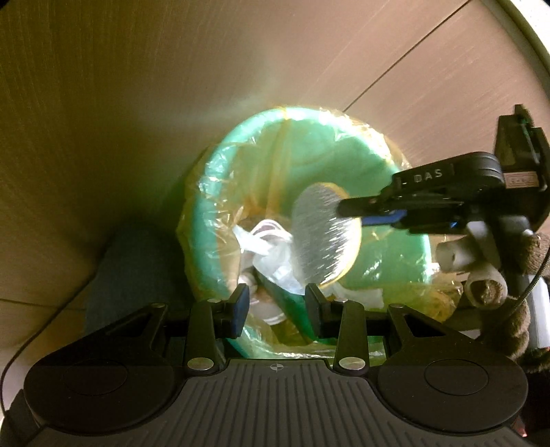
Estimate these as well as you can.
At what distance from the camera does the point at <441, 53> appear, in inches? 7.2
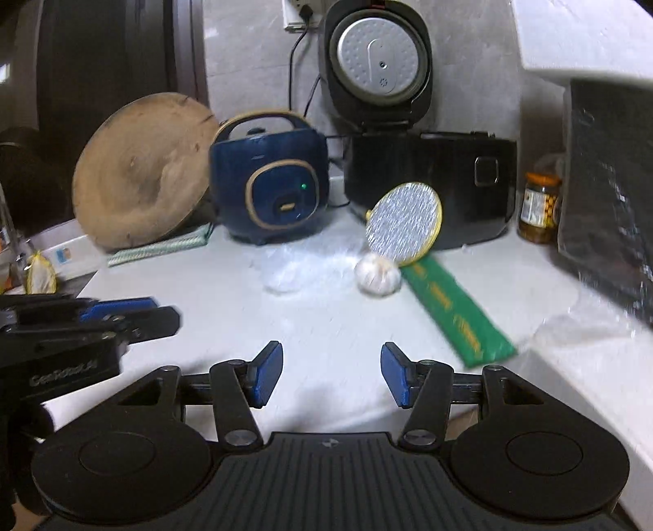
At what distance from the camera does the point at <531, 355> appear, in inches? 8.7
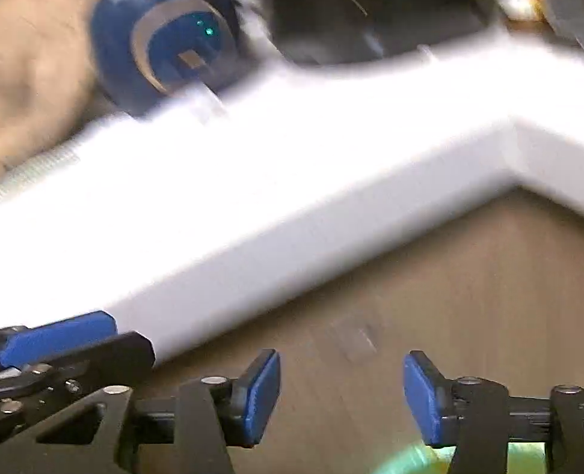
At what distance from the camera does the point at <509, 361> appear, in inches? 15.7
